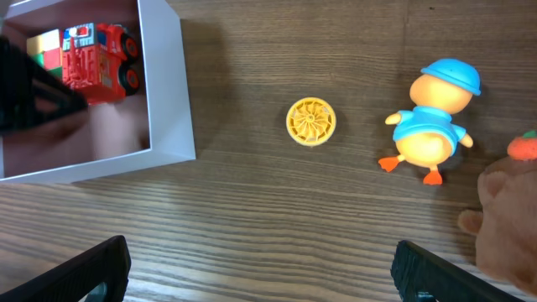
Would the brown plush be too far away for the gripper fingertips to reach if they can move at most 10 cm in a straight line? yes
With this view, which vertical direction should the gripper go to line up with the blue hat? up
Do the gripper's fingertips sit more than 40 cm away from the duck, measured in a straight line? no
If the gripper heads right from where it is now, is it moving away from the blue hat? no
